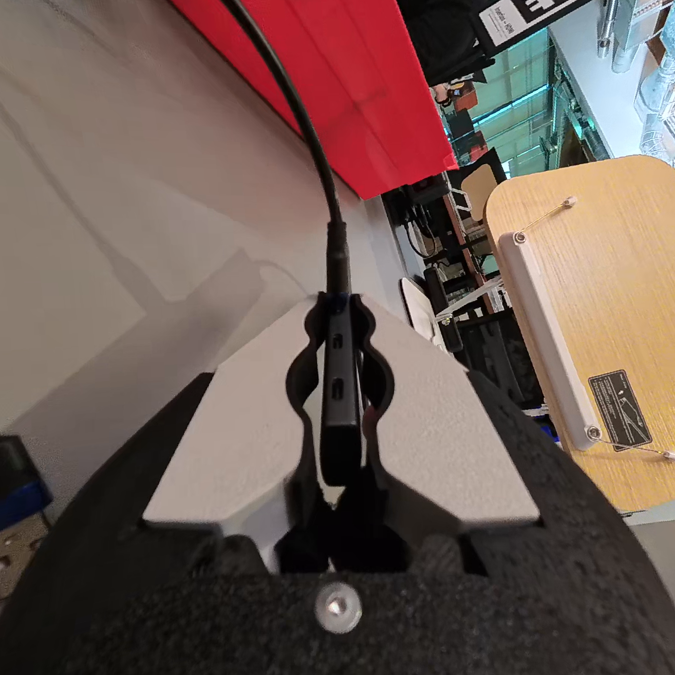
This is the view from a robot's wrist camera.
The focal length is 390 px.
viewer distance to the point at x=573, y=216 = 40.8cm
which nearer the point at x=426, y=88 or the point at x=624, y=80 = the point at x=426, y=88
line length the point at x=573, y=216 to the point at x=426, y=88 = 22.8cm
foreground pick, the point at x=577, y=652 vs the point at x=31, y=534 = the point at x=577, y=652
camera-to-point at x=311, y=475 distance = 7.7cm
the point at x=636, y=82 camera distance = 455.0cm
